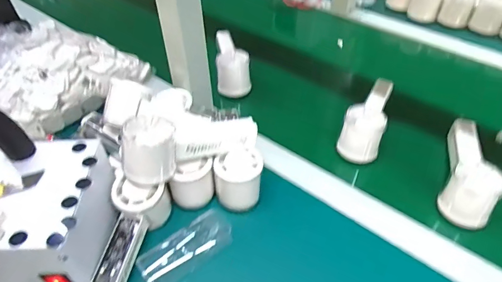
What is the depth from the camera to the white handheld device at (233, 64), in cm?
64.8
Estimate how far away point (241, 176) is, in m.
0.415
